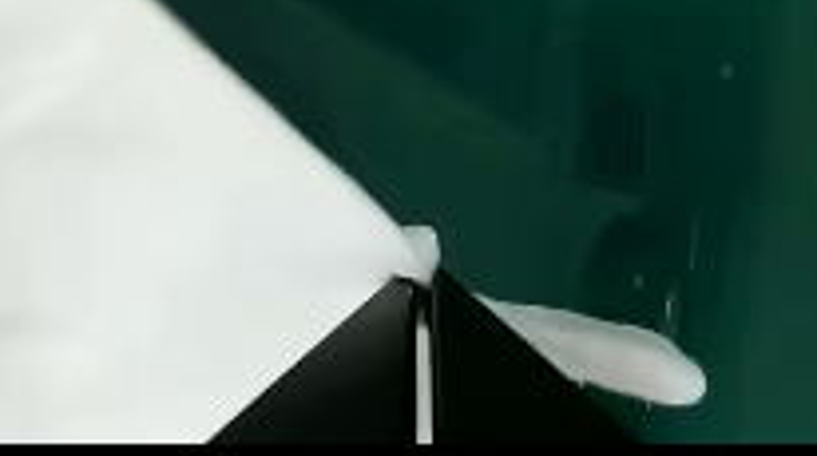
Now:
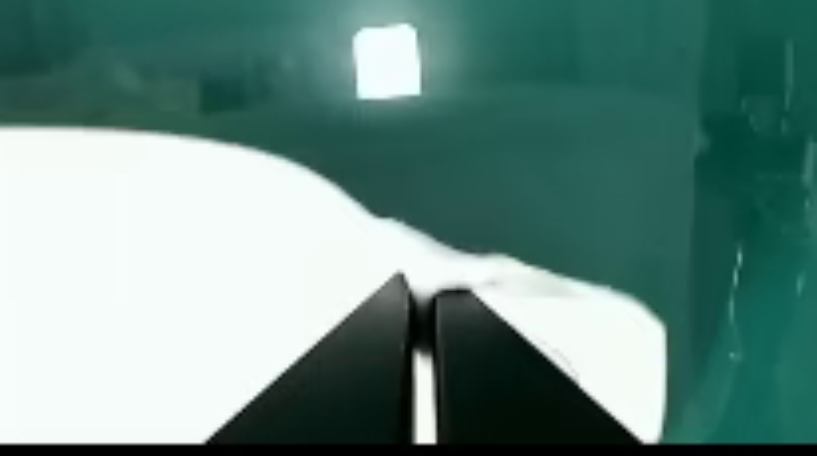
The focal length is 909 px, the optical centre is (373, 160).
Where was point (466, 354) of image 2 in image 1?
on the gripper
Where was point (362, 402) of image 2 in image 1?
on the gripper
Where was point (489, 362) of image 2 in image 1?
on the gripper
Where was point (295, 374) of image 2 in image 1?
on the gripper
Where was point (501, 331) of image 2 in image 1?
on the gripper
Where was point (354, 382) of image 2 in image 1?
on the gripper
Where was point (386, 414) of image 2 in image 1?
on the gripper
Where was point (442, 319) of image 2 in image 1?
on the gripper
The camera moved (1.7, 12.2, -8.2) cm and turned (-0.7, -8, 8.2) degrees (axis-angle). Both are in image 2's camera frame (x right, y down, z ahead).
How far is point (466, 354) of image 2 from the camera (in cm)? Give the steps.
In image 1: it moves with the camera, so can't triangulate
Depth by eye ≈ 12.9 cm
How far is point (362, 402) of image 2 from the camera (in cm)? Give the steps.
In image 1: it moves with the camera, so can't triangulate
Depth by eye ≈ 11.3 cm
